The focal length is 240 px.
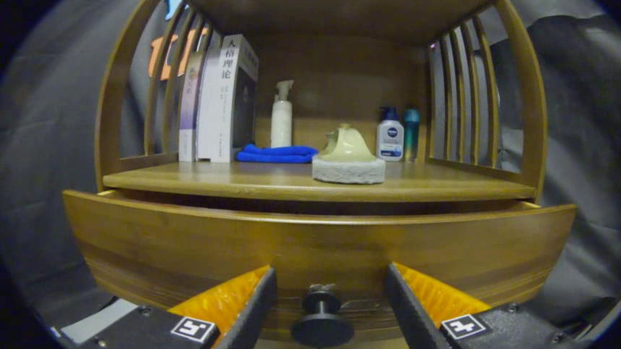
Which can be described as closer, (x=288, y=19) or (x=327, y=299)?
(x=327, y=299)

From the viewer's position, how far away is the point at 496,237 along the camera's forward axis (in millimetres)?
136

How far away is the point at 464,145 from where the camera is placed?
382mm

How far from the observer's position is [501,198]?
19.2 centimetres

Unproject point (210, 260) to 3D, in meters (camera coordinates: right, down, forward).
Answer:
(-0.071, 0.067, 0.145)

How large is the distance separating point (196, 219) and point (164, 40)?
356 mm

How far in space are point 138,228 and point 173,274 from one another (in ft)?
0.163

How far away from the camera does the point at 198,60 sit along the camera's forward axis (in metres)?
0.359

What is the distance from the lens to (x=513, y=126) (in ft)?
2.139

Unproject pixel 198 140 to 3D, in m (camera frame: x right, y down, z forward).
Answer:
(-0.202, -0.070, 0.389)

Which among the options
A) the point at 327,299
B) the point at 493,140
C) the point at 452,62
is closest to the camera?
the point at 327,299

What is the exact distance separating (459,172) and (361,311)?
306mm

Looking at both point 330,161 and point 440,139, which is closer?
point 330,161

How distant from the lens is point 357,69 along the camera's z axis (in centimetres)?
52.0

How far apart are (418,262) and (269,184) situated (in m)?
0.138

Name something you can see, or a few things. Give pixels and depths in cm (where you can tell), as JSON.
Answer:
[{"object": "drawer", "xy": [317, 250], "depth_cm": 14.1}, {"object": "folded blue cloth", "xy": [276, 153], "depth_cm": 40.6}, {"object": "white pump bottle", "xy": [282, 116], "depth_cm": 49.2}, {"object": "bench", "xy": [267, 181]}, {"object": "teal bottle", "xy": [411, 131], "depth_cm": 51.6}]

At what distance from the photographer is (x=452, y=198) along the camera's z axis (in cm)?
18.7

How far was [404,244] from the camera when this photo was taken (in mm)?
139
